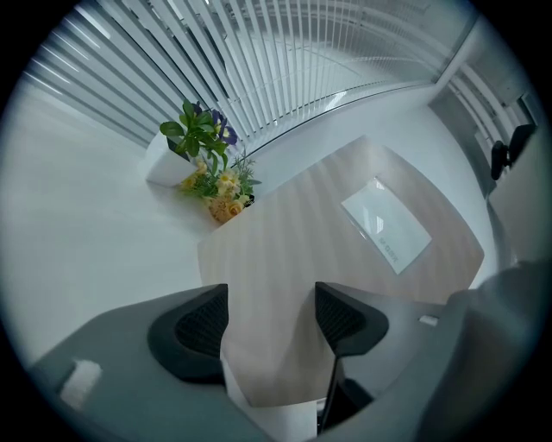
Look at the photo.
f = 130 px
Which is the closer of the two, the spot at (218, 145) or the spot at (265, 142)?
spot at (218, 145)
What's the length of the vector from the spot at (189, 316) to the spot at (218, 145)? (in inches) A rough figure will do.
8
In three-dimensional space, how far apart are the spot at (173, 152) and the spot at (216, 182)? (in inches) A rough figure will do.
5
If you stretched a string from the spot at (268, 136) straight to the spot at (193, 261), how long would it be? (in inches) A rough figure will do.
15
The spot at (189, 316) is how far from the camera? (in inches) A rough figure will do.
2
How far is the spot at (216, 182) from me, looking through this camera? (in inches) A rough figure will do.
10
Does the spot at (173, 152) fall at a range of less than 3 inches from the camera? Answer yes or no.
no
